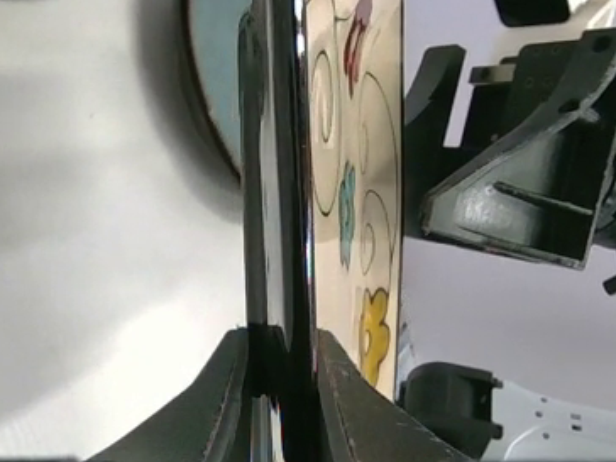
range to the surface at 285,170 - 12 cm
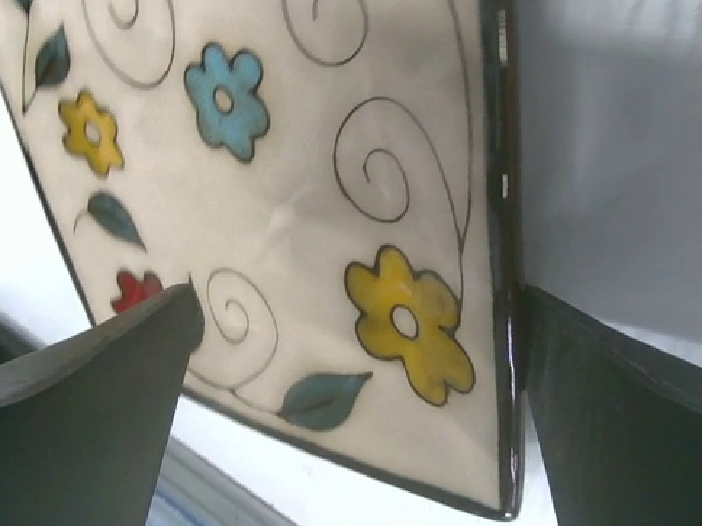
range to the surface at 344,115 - 15 cm
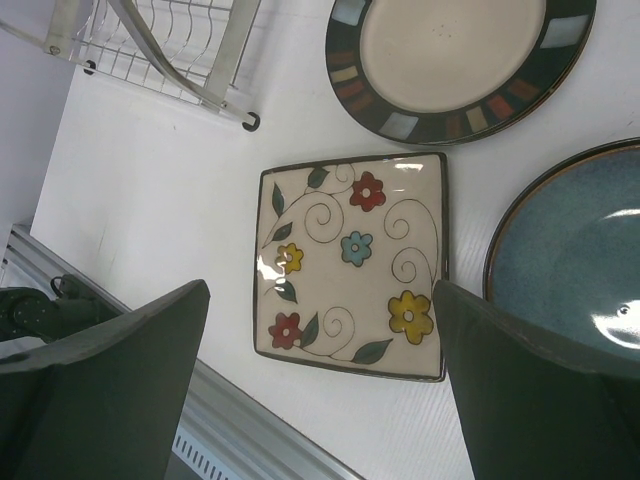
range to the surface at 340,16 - 38 cm
